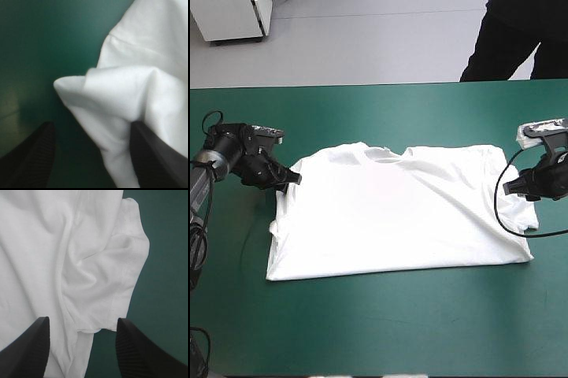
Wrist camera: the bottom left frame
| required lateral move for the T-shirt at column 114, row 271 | right |
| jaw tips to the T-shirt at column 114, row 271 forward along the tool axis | 14.3 cm |
